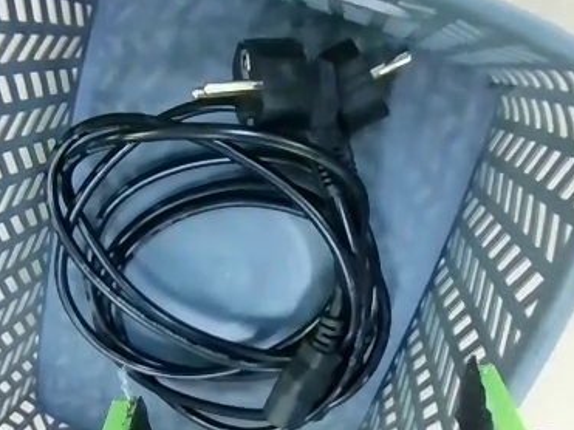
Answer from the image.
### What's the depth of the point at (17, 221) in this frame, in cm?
It's about 25.4 centimeters away.

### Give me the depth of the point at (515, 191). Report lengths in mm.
Approximately 204 millimeters.

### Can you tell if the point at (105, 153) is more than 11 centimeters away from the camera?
Yep.

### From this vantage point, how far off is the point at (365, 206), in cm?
The camera is 24.0 centimeters from the point at (365, 206).

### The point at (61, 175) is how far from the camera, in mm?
245 millimeters or so.

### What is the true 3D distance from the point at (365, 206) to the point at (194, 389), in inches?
Around 6.2 inches.

